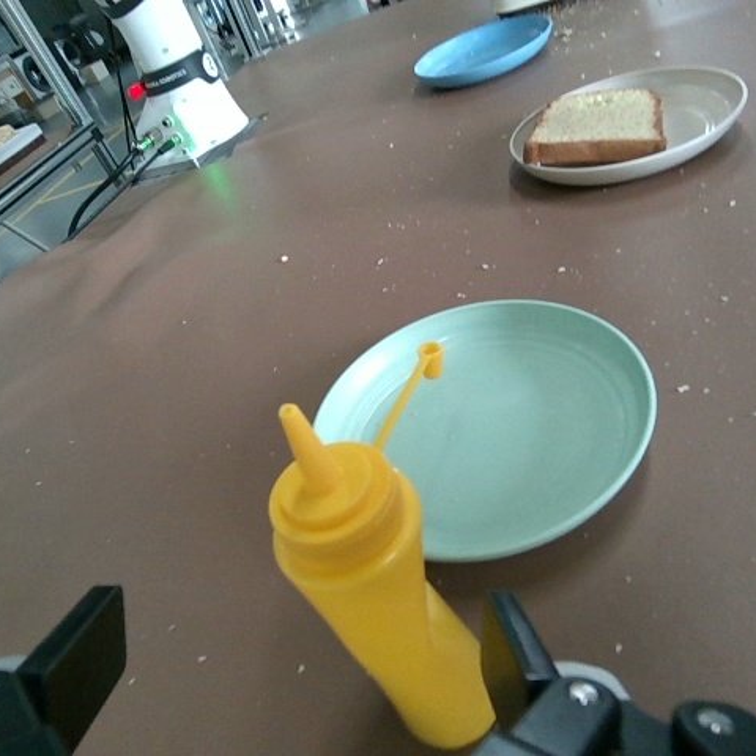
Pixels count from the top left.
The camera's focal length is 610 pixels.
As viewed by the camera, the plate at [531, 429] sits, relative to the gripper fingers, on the right.
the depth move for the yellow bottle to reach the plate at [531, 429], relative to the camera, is farther
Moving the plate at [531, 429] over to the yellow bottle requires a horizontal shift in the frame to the left.
